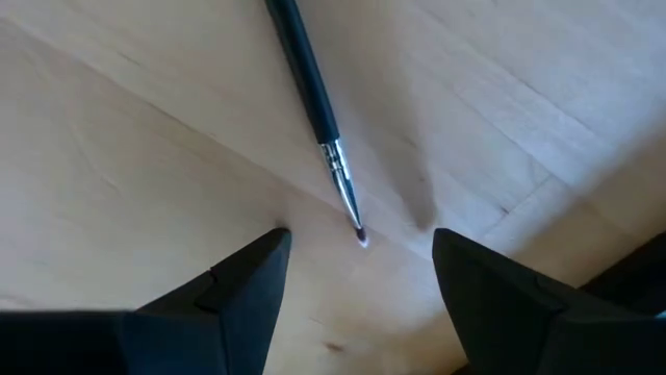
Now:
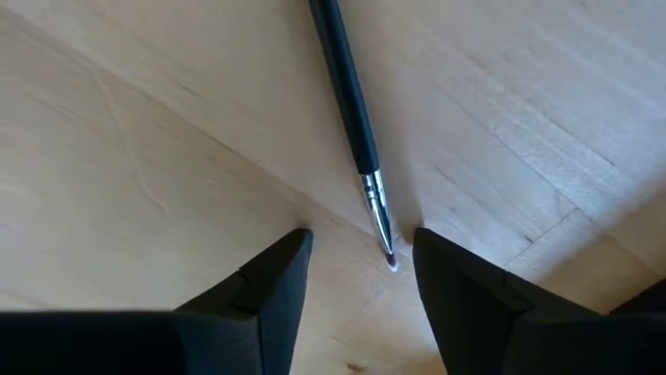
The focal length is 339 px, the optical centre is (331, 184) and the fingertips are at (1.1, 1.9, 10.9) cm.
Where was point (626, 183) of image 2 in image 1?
[602, 147]
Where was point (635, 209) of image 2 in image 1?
[611, 174]
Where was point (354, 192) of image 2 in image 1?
[320, 167]
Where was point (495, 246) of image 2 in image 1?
[470, 218]
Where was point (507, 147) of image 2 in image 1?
[476, 111]
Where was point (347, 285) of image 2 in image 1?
[319, 264]
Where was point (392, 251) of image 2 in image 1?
[361, 226]
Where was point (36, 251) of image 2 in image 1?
out of view
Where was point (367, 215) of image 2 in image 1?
[334, 189]
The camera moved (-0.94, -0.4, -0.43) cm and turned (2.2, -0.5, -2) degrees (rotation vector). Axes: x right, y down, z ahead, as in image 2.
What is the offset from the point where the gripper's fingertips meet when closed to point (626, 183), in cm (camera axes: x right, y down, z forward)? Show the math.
Same point in image 1: (602, 147)
Lens distortion: small
Corrected for the turn = (602, 147) rotated by (-2.2, 0.5, 2) degrees = (607, 169)
Parallax in x = 607 - 626 = -19 px
Pixels from centre = 607 - 331 = 276 px
Depth = (focal length * move right - pixels from centre * move ahead) / parallax = (339 * (-0.94) - 276 * (-0.43)) / (-19) = (-318.66 - (-118.68)) / (-19) = -199.98 / (-19) = 10.5 cm
Right of the camera ~ 9.3 cm
Down from the camera ~ 0.0 cm
Offset = (right, down, depth) - fingertips = (9.3, 0.0, 10.5) - (1.1, 1.9, 10.9) = (8.2, -1.9, -0.4) cm
Between the fingers? no
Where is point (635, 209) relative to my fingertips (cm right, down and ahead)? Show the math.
Same point in image 1: (611, 174)
Lens distortion: small
Corrected for the turn = (611, 174) rotated by (-2.2, 0.5, 2) degrees = (616, 197)
Parallax in x = 616 - 635 = -19 px
Pixels from centre = 616 - 331 = 285 px
Depth = (focal length * move right - pixels from centre * move ahead) / parallax = (339 * (-0.94) - 285 * (-0.43)) / (-19) = (-318.66 - (-122.55)) / (-19) = -196.11 / (-19) = 10.3 cm
Right of the camera = (x - centre x) * depth / focal length = (635 - 331) * 10.3 / 339 = 9.2 cm
Down from the camera = (y - centre y) * depth / focal length = (209 - 184) * 10.3 / 339 = 0.8 cm
Offset = (right, down, depth) - fingertips = (9.2, 0.8, 10.3) - (1.1, 1.9, 10.9) = (8.1, -1.1, -0.6) cm
Between the fingers? no
